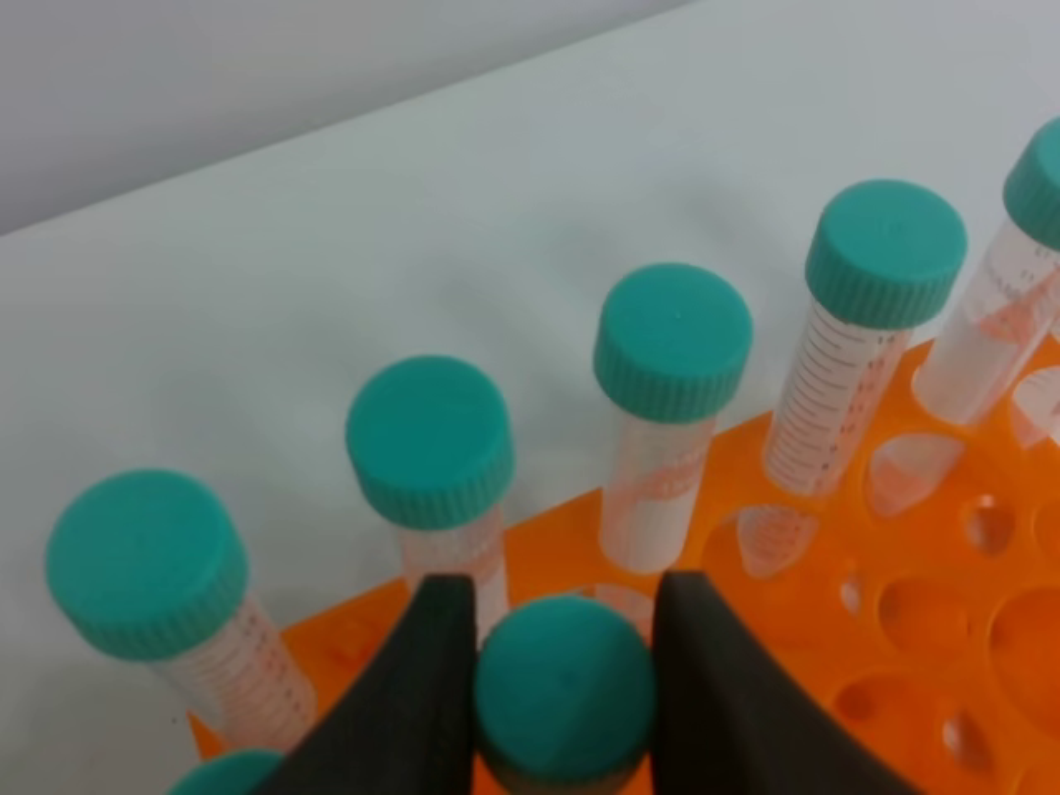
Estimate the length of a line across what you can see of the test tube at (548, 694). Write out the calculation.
Physical span ≈ 1.9 cm
Edge pixels: (476, 694), (655, 694)
Apparent span = 655 - 476 = 179 px
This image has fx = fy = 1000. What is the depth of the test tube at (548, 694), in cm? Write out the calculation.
Depth = focal length * physical span / apparent span = 1000 * 1.9 / 179 = 10.6 cm
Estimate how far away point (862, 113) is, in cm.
35.7
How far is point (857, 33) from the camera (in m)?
0.386
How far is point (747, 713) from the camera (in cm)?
8.3
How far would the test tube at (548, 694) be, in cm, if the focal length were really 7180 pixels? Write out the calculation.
Depth = focal length * physical span / apparent span = 7180 * 1.9 / 179 = 76.2 cm
